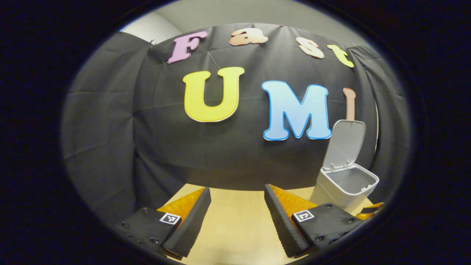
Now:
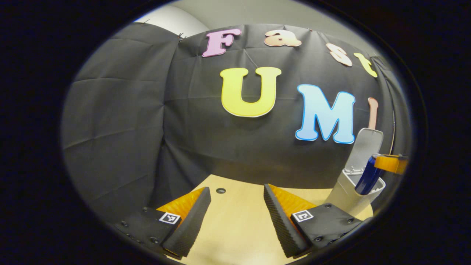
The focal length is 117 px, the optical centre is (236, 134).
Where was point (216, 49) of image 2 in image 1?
[181, 54]
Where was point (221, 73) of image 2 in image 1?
[184, 79]
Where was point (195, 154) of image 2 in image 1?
[167, 164]
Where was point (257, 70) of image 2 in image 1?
[219, 72]
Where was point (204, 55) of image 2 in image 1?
[169, 61]
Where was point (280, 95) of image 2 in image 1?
[244, 95]
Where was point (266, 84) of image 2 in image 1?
[229, 85]
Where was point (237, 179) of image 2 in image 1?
[212, 186]
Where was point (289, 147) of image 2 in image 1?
[259, 149]
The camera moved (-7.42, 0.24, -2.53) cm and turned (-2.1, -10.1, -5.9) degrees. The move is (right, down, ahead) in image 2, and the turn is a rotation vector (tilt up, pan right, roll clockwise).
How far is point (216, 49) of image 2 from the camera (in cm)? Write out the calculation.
In image 1: (181, 54)
Lens distortion: too large to triangulate
Estimated depth ~ 63.3 cm
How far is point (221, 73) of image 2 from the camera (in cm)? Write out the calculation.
In image 1: (184, 79)
Lens distortion: too large to triangulate
Estimated depth ~ 64.9 cm
